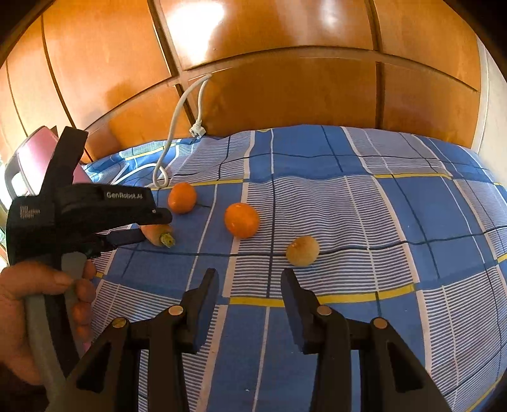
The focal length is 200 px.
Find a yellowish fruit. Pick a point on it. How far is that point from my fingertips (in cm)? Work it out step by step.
Where the fingertips would meet: pixel (251, 274), depth ≈ 12.9 cm
Yellowish fruit: pixel (303, 251), depth ≈ 15.2 cm
Ahead = object depth - fingertip depth = 15.2 - 12.9 = 2.3 cm
Right of the fingertips ≈ 4.3 cm
Down from the fingertips ≈ -1.2 cm
Straight-line distance = sqrt(ahead^2 + right^2 + down^2) = sqrt(2.3^2 + 4.3^2 + (-1.2)^2) = 5.0 cm
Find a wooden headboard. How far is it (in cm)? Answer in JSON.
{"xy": [316, 65], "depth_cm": 24.5}
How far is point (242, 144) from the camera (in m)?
0.32
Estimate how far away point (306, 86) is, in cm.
28.0
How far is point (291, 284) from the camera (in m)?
0.10
